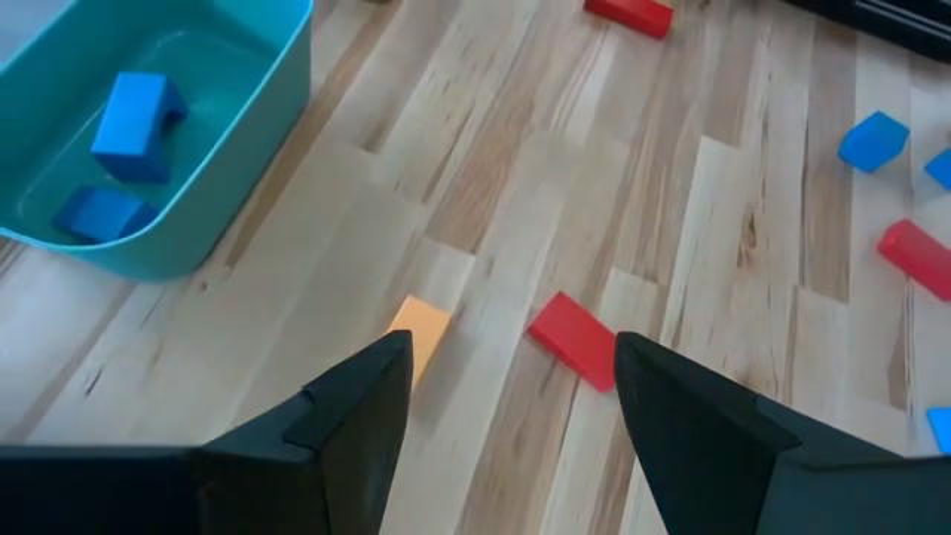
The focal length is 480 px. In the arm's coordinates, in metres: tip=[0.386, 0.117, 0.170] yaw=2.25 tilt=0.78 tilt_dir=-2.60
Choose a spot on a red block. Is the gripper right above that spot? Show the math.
Red block: at (566, 329)
Where the gripper would land: (457, 434)
Gap right in the image ≈ 0.064 m
Gap up in the image ≈ 0.060 m
Image right, in the arm's axes = (cos(yaw), sin(yaw)) = (cos(2.25), sin(2.25)) = (-0.628, 0.778)
Image up, in the arm's axes = (-sin(yaw), cos(yaw)) = (-0.778, -0.628)
Move = gap right × image right + gap up × image up = 0.064 × (-0.628, 0.778) + 0.060 × (-0.778, -0.628) = (-0.087, 0.012) m
Target = tip + move = (0.386, 0.117) + (-0.087, 0.012) = (0.299, 0.129) m
Length of the move = √((-0.087)² + 0.012²) = 0.088 m
Lined up (within 0.02 m)? 0.088 ≥ 0.02, so no
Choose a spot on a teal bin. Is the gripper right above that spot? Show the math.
Teal bin: at (229, 45)
Where the gripper would land: (457, 434)
Gap right in the image ≈ -0.168 m
Gap up in the image ≈ 0.260 m
Image right, in the arm's axes = (cos(yaw), sin(yaw)) = (cos(2.25), sin(2.25)) = (-0.628, 0.778)
Image up, in the arm's axes = (-sin(yaw), cos(yaw)) = (-0.778, -0.628)
Move = gap right × image right + gap up × image up = -0.168 × (-0.628, 0.778) + 0.260 × (-0.778, -0.628) = (-0.097, -0.294) m
Target = tip + move = (0.386, 0.117) + (-0.097, -0.294) = (0.289, -0.177) m
Length of the move = √((-0.097)² + (-0.294)²) = 0.310 m
Lined up (within 0.02 m)? 0.310 ≥ 0.02, so no
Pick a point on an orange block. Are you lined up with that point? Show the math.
Orange block: at (421, 318)
Where the gripper would land: (457, 434)
Gap right in the image ≈ -0.023 m
Gap up in the image ≈ 0.062 m
Image right, in the arm's axes = (cos(yaw), sin(yaw)) = (cos(2.25), sin(2.25)) = (-0.628, 0.778)
Image up, in the arm's axes = (-sin(yaw), cos(yaw)) = (-0.778, -0.628)
Move = gap right × image right + gap up × image up = -0.023 × (-0.628, 0.778) + 0.062 × (-0.778, -0.628) = (-0.034, -0.057) m
Target = tip + move = (0.386, 0.117) + (-0.034, -0.057) = (0.352, 0.060) m
Length of the move = √((-0.034)² + (-0.057)²) = 0.066 m
Lined up (within 0.02 m)? 0.066 ≥ 0.02, so no
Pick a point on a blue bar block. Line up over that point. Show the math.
Blue bar block: at (146, 103)
Where the gripper would land: (457, 434)
Gap right in the image ≈ -0.191 m
Gap up in the image ≈ 0.180 m
Image right, in the arm's axes = (cos(yaw), sin(yaw)) = (cos(2.25), sin(2.25)) = (-0.628, 0.778)
Image up, in the arm's axes = (-sin(yaw), cos(yaw)) = (-0.778, -0.628)
Move = gap right × image right + gap up × image up = -0.191 × (-0.628, 0.778) + 0.180 × (-0.778, -0.628) = (-0.020, -0.262) m
Target = tip + move = (0.386, 0.117) + (-0.020, -0.262) = (0.366, -0.145) m
Length of the move = √((-0.020)² + (-0.262)²) = 0.263 m
Lined up to begin with (within 0.02 m)? 0.263 ≥ 0.02, so no
